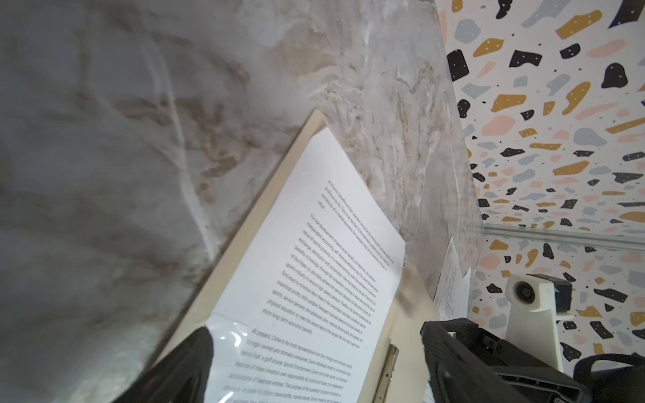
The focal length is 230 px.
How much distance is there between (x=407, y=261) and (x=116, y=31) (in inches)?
13.07

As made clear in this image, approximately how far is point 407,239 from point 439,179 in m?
0.153

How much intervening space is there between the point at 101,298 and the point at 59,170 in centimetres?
4.9

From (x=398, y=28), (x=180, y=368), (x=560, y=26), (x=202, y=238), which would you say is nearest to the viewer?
(x=180, y=368)

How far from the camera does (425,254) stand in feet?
1.245

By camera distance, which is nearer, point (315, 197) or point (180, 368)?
point (180, 368)

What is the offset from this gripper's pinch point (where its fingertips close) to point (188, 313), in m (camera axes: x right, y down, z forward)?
(-0.067, -0.002, 0.023)

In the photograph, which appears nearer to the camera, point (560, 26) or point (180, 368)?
point (180, 368)

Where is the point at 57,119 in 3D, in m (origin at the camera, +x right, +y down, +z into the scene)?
(-0.094, -0.032, 0.082)

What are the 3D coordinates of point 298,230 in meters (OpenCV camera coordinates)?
(-0.014, 0.013, 0.167)

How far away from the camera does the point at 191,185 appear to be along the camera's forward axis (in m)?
0.114

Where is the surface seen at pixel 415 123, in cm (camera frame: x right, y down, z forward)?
(13.2, -11.2, 30.7)

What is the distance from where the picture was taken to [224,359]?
0.438ft

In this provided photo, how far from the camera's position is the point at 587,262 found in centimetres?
69.3

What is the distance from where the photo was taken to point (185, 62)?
10.8 centimetres

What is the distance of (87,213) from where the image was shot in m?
0.089

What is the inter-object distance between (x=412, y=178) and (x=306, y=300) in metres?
0.222

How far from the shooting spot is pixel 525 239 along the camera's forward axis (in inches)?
31.35

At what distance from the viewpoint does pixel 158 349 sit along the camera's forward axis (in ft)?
0.357

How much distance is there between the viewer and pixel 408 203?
31.4cm

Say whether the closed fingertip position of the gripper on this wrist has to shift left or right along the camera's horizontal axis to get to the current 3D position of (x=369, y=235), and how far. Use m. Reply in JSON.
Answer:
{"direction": "right", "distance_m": 0.054}

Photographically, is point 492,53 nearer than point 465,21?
No

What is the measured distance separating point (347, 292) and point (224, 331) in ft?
0.395

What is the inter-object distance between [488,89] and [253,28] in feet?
1.612

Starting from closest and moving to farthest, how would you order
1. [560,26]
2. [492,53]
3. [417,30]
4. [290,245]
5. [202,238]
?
[202,238], [290,245], [417,30], [560,26], [492,53]

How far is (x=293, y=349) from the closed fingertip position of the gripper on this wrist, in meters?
0.094

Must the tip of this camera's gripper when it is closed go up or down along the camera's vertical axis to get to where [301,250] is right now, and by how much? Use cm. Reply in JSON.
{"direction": "up", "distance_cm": 2.3}
